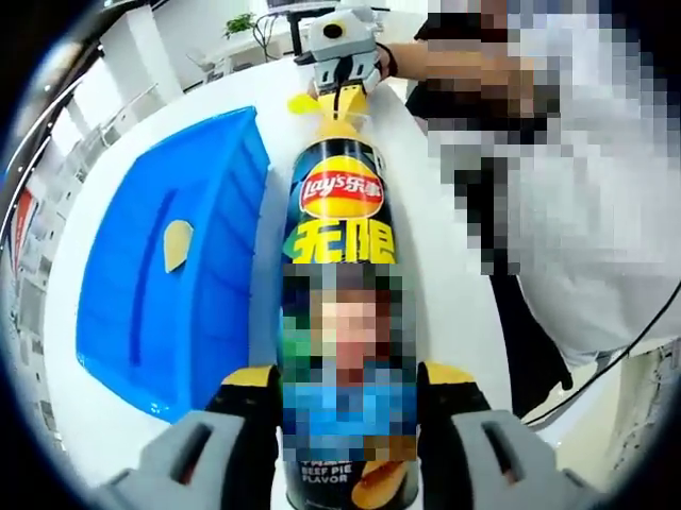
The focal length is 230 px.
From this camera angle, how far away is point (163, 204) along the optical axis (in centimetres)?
20.1

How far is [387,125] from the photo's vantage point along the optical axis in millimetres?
235

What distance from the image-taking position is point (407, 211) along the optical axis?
18.0 cm

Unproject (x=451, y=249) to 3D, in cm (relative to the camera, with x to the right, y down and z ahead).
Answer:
(8.2, -0.8, 16.4)

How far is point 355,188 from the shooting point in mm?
105

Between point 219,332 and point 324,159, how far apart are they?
0.357 feet

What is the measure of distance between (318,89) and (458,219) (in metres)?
0.21

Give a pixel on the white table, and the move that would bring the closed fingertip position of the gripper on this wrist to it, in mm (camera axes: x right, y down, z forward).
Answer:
(452, 308), offset (77, -15, 20)

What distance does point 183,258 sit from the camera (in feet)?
0.51

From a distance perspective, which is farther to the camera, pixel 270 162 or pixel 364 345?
pixel 270 162

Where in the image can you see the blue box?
(180,276)

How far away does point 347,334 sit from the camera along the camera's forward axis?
7.7 cm

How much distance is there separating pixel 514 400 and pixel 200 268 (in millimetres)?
357

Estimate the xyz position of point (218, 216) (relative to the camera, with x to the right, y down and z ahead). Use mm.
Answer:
(-73, -24, 110)

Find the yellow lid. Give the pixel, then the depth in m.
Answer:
(302, 103), 0.261 m

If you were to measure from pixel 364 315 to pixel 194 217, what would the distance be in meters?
0.20

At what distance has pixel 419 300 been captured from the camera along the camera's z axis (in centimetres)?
14.9

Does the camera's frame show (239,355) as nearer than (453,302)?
Yes

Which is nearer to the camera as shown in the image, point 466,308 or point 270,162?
point 466,308

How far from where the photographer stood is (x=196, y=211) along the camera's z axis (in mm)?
190
